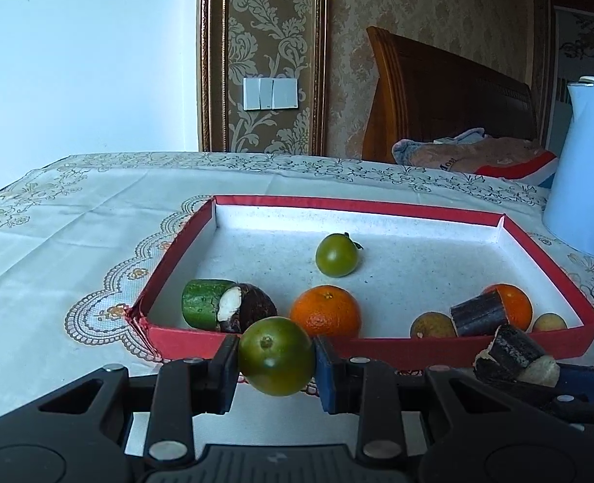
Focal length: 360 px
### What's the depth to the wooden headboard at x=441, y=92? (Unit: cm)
135.8 cm

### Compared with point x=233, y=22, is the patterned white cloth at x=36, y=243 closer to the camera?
yep

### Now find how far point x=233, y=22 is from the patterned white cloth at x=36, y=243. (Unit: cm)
76.3 cm

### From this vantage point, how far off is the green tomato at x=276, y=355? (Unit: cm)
13.1 cm

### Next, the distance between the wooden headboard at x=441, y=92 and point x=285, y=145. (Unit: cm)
78.6 cm

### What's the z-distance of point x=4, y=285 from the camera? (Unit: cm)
25.1 cm

